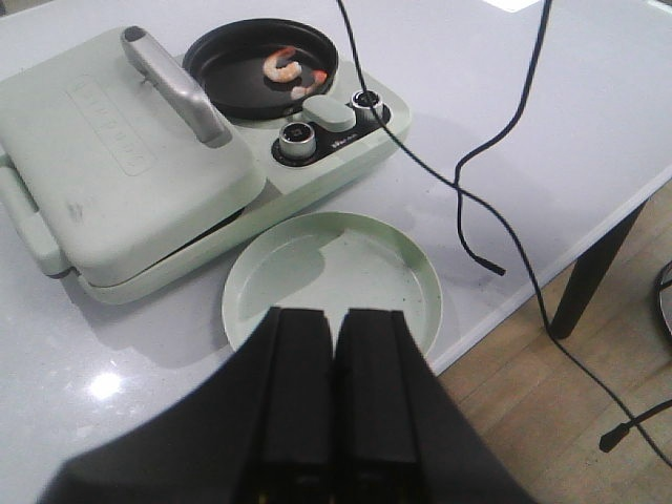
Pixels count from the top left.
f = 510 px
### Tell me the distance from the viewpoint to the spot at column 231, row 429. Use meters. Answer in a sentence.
In camera coordinates, the spot at column 231, row 429 has a depth of 0.072 m.

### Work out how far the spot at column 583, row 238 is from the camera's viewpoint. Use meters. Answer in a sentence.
The estimated depth of the spot at column 583, row 238 from the camera is 0.500 m.

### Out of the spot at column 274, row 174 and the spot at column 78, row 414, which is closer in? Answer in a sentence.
Of the spot at column 274, row 174 and the spot at column 78, row 414, nearest the camera position is the spot at column 78, row 414.

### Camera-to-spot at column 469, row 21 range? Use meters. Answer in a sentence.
The camera is separated from the spot at column 469, row 21 by 0.751 m.

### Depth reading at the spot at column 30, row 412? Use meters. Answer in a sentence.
Measured from the camera, the spot at column 30, row 412 is 0.400 m away.

